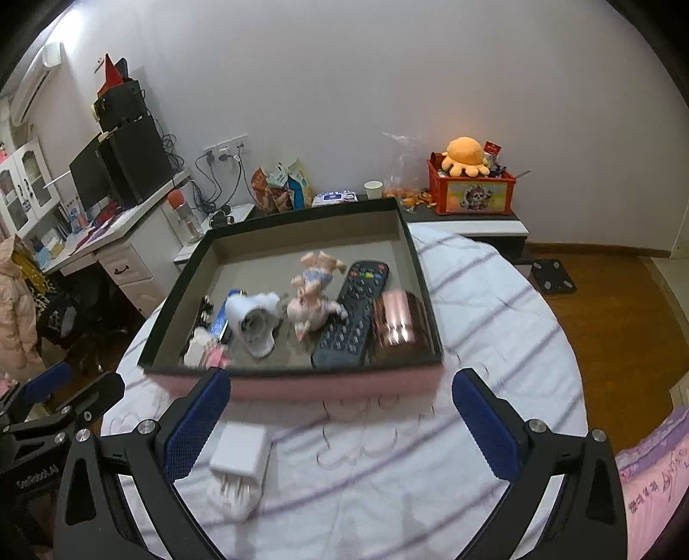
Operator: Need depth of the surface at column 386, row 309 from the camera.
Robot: 21.9 centimeters
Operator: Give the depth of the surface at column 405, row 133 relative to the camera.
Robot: 92.8 centimeters
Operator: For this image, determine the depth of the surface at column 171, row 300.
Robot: 27.4 centimeters
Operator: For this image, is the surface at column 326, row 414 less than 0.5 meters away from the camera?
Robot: Yes
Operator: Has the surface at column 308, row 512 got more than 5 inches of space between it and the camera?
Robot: Yes
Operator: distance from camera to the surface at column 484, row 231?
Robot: 84.7 centimeters
